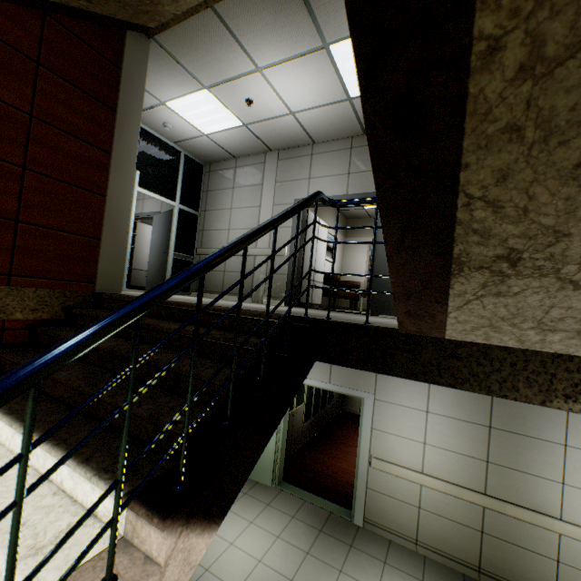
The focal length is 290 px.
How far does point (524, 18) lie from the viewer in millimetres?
529

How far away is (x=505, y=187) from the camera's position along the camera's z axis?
2.58 ft

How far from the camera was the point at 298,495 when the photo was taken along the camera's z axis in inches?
214

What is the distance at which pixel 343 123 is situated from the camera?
5090 mm

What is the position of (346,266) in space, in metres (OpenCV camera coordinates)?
(2.02, -0.87, 10.52)

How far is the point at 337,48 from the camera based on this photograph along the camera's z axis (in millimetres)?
3609

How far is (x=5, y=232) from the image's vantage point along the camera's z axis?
2.62 meters

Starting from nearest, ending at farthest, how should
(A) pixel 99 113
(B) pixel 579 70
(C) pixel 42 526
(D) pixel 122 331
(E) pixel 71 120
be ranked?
(B) pixel 579 70 < (C) pixel 42 526 < (D) pixel 122 331 < (E) pixel 71 120 < (A) pixel 99 113

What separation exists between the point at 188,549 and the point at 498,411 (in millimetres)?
4537

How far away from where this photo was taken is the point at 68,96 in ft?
9.72

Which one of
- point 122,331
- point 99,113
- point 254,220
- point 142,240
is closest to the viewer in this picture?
point 122,331

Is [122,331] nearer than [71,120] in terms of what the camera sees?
Yes

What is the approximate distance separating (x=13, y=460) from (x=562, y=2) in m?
1.50

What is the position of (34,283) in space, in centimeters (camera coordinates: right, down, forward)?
(-249, -7, 283)

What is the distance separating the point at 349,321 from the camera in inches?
89.0

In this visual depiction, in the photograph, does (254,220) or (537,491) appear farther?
(254,220)

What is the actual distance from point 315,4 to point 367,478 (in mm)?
6545

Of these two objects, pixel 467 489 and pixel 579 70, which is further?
pixel 467 489

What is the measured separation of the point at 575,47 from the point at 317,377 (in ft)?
17.4

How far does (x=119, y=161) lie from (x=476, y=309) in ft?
12.8

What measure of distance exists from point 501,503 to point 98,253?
20.1 ft

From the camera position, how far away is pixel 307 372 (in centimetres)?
204

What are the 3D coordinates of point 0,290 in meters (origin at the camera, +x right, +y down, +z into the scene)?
(-2.59, 0.00, 2.59)
